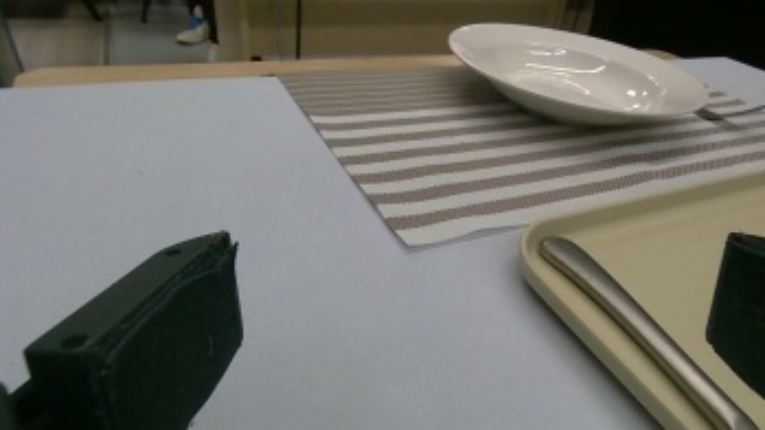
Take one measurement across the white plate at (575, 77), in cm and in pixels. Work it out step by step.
Physical span: about 18.6 cm
Edges: (457, 55), (702, 104)
Span in pixels = sqrt((702 - 457)^2 + (104 - 55)^2) = 250 px
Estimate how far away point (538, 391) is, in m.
0.17
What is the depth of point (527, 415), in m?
0.16
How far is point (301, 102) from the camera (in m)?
0.34
